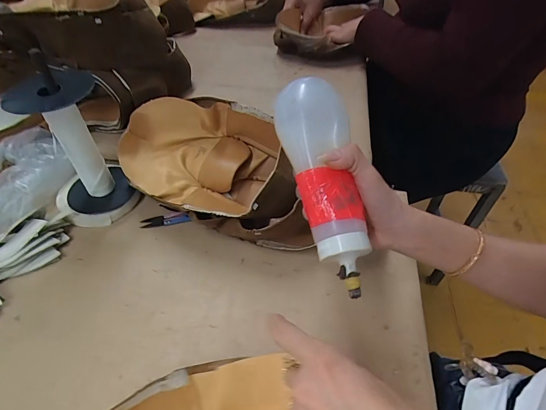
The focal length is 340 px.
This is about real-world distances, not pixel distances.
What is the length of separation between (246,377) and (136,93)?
45.9cm

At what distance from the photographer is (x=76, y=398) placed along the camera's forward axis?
0.34 m

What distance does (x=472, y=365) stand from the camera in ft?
1.20

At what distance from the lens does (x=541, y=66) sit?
0.66 m

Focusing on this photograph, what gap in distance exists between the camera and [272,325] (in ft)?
1.26

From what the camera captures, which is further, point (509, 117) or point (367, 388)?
point (509, 117)

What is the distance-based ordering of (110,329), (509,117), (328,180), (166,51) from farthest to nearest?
1. (509,117)
2. (166,51)
3. (110,329)
4. (328,180)

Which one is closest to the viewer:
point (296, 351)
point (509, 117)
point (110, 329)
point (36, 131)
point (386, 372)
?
point (296, 351)

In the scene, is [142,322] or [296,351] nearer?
[296,351]

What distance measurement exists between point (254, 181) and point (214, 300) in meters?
0.18

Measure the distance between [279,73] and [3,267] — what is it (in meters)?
0.60

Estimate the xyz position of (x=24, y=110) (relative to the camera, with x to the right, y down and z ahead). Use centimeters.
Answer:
(-26.8, -10.2, 36.7)

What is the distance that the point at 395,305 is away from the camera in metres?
0.40

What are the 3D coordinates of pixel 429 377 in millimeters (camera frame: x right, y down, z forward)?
(157, 173, 343)

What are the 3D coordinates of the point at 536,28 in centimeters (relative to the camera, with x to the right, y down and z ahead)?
(43.2, -28.9, 56.0)

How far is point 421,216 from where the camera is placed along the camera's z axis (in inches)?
12.67

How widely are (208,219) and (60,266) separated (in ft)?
0.67

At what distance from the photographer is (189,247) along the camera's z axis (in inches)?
18.26

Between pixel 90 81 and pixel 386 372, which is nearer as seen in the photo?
pixel 386 372

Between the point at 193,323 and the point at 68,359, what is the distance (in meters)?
0.13

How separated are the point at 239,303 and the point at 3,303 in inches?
10.95

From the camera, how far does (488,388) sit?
1.095 feet

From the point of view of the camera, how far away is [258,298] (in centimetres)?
41.0
